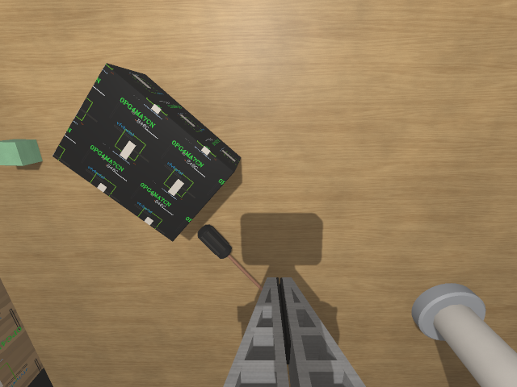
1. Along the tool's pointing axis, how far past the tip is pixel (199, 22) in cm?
18.1 cm
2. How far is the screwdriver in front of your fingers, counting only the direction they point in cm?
15.6 cm
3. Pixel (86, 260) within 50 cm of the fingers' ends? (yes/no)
Yes
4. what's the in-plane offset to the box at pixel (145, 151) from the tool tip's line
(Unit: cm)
Left 11.1 cm, up 4.8 cm
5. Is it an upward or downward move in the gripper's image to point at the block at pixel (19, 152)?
Up
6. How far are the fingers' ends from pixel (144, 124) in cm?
17.2 cm
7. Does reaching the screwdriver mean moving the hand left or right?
Left
